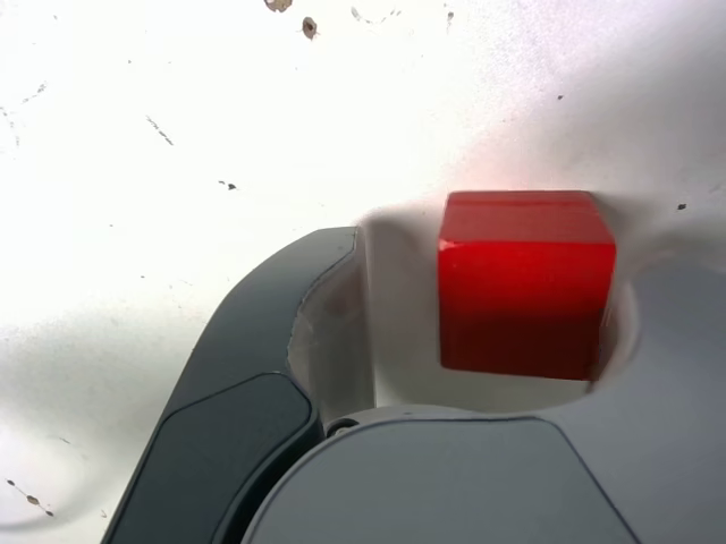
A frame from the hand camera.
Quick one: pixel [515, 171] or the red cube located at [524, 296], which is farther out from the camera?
Pixel [515, 171].
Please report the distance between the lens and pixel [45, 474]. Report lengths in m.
0.308 m.
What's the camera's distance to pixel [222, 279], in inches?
7.2 in.
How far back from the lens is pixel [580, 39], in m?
0.113 m.
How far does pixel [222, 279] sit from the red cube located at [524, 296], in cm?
12.3 cm.
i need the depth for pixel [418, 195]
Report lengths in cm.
14.4 cm.
